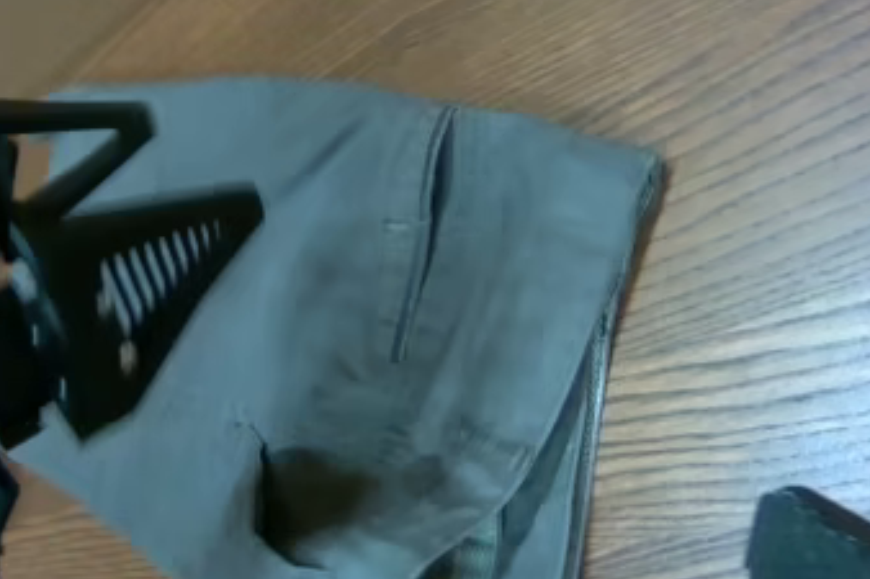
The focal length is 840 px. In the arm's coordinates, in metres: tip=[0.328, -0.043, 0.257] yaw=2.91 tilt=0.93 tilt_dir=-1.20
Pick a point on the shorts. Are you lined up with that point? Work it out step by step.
Shorts: at (405, 330)
Going straight down, the gripper lands at: (824, 492)
Error right in the image ≈ -0.179 m
Error up in the image ≈ 0.075 m
Image right, in the arm's axes = (cos(yaw), sin(yaw)) = (cos(2.91), sin(2.91)) = (-0.973, 0.230)
Image up, in the arm's axes = (-sin(yaw), cos(yaw)) = (-0.230, -0.973)
Move = error right × image right + error up × image up = -0.179 × (-0.973, 0.230) + 0.075 × (-0.230, -0.973) = (0.157, -0.114) m
Target = tip + move = (0.328, -0.043) + (0.157, -0.114) = (0.485, -0.157) m
Length of the move = √(0.157² + (-0.114)²) = 0.194 m
Lined up (within 0.02 m)? 0.194 ≥ 0.02, so no
